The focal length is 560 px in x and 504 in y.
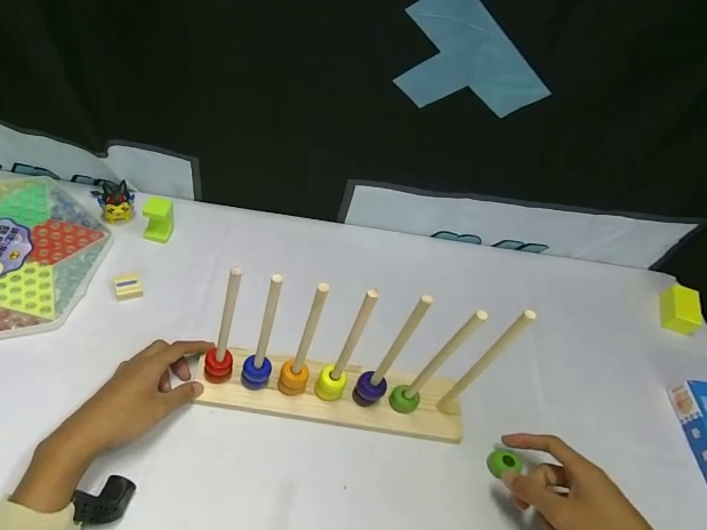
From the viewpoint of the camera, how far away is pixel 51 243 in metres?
0.619

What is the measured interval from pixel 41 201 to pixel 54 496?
0.411 meters

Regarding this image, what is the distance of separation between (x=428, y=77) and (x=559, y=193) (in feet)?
0.803

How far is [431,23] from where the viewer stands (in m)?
0.485

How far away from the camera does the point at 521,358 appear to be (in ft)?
2.296

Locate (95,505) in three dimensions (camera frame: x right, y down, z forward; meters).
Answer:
(-0.211, 0.220, 0.449)

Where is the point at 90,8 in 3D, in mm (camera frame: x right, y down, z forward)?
(-255, -281, 485)

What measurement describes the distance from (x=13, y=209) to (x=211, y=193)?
255mm

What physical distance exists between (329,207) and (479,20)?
327 millimetres

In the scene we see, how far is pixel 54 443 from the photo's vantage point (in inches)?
17.57

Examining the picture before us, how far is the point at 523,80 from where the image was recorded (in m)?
0.540

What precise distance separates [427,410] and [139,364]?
295 millimetres

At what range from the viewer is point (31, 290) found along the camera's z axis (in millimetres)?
576

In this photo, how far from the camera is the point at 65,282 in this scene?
59.3 centimetres

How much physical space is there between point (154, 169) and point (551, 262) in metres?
0.544

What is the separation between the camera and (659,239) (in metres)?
0.778

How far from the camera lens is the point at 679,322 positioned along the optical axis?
0.756 m

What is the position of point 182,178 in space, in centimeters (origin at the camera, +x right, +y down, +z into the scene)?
(-22.5, -12.7, 70.2)
